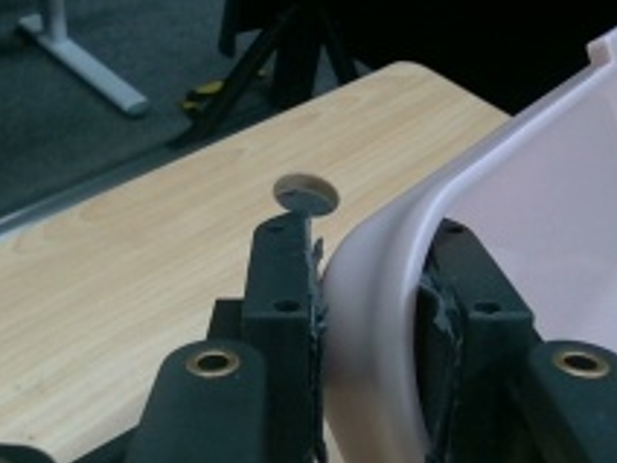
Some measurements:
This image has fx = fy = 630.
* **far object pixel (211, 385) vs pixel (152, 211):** Pixel (152, 211)
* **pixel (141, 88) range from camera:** 164.2 centimeters
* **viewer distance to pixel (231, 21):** 161.9 centimeters
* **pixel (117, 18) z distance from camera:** 187.0 centimeters
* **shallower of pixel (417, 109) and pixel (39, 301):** Pixel (39, 301)
